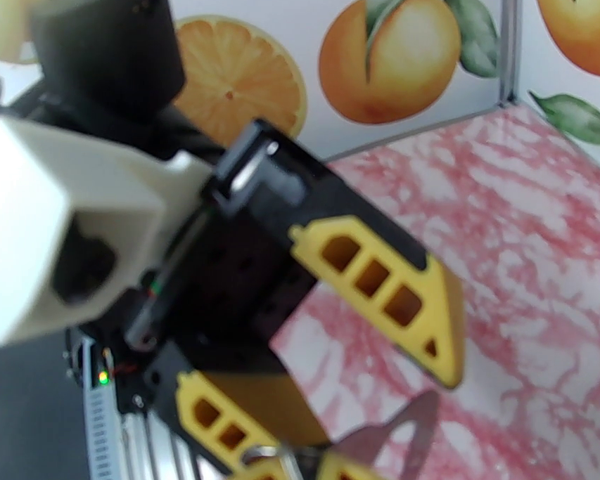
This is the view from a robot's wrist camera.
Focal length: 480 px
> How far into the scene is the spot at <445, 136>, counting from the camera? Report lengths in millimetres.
762
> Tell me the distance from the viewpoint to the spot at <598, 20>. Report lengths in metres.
0.55
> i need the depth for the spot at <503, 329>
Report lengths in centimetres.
49
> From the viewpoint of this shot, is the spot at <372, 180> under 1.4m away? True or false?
true
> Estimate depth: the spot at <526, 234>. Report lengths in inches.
23
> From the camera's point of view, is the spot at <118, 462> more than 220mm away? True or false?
true
